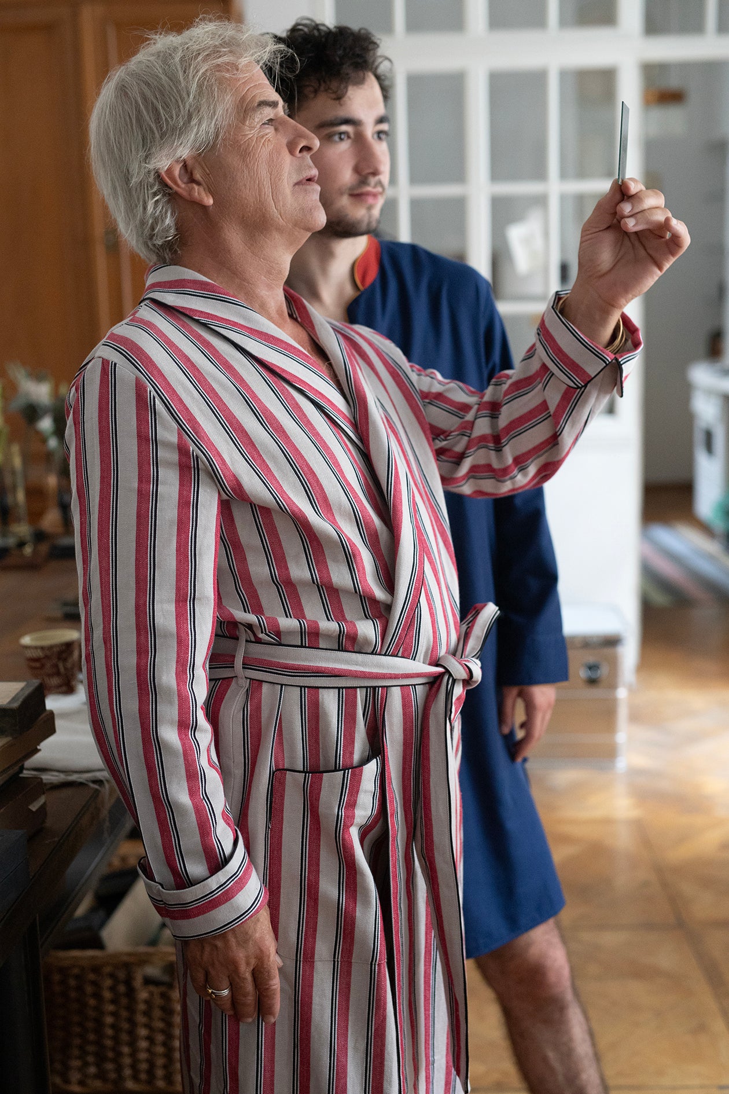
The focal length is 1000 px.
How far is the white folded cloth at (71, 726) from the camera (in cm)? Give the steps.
Opposite edges: (78, 683), (77, 780)
Physical size ≈ 12.9 cm
Apparent size = √((78 - 77)² + (780 - 683)²) = 97 px
Depth = focal length × physical size / apparent size = 1000 × 12.9 / 97 = 133.0 cm
